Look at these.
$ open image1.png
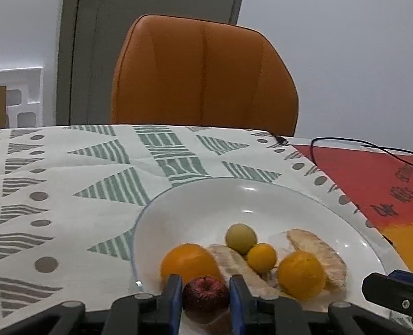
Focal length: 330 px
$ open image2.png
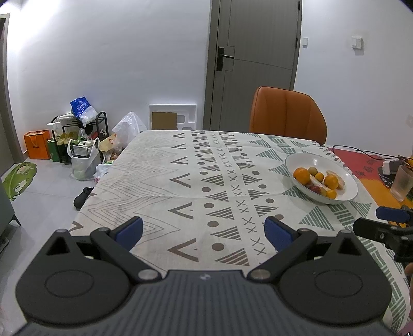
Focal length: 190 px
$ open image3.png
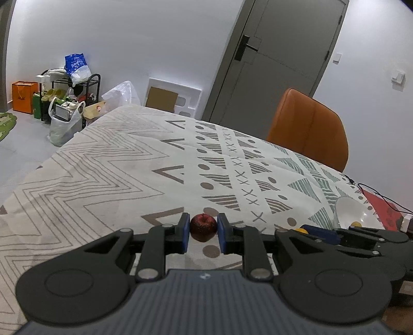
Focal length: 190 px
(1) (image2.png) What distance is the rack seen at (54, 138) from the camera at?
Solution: It's 158.7 centimetres away.
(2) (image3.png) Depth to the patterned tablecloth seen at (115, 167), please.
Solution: Approximately 23.0 centimetres.
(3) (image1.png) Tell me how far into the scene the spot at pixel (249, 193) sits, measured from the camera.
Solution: It's 31.2 centimetres away.
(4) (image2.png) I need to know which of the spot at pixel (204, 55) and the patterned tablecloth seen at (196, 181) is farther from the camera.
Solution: the spot at pixel (204, 55)
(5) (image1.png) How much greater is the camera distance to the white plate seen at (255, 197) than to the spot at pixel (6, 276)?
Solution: The white plate seen at (255, 197) is 11.3 centimetres farther back.
